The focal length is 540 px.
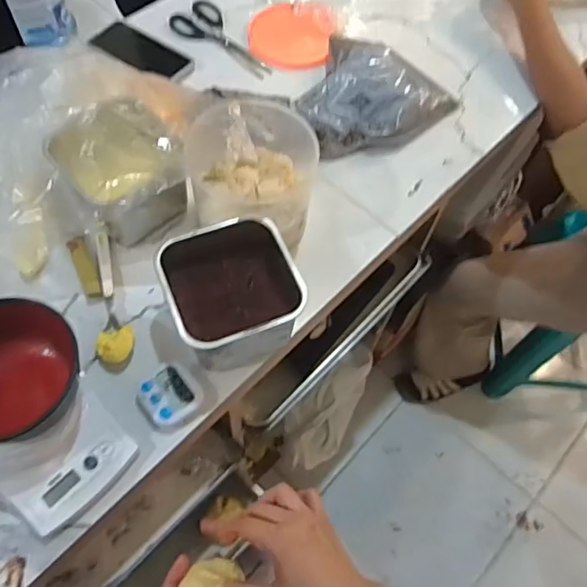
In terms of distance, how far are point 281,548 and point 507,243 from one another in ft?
3.781

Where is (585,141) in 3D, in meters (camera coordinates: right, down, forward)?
(0.450, -0.234, 0.831)

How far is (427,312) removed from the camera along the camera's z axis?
52.33 inches

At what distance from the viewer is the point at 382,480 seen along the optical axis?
1.392 meters

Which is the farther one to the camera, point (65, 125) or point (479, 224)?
point (479, 224)

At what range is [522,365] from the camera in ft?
4.775

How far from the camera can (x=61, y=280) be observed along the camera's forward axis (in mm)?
676

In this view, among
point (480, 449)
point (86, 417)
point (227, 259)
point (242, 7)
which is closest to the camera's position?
point (86, 417)

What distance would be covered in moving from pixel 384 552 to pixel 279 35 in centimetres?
116.6

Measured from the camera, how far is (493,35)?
0.944m

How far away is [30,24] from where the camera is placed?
6.227 ft

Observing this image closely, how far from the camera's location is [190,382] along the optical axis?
0.601 m

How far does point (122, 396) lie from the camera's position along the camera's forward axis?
604 mm

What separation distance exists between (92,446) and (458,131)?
67.3 cm

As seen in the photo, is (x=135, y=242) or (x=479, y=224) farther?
(x=479, y=224)

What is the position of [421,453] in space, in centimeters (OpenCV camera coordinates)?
(33.9, 42.5, 143.4)

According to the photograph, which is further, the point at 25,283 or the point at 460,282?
the point at 460,282

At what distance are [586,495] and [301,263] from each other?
1194mm

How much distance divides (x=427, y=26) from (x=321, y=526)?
87.7 cm

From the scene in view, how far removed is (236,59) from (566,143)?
54.5 cm

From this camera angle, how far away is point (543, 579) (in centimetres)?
130.2

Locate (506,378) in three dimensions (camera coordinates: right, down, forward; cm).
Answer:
(58.2, 23.1, 147.4)

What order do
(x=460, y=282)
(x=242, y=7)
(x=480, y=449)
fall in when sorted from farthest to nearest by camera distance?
(x=480, y=449)
(x=460, y=282)
(x=242, y=7)
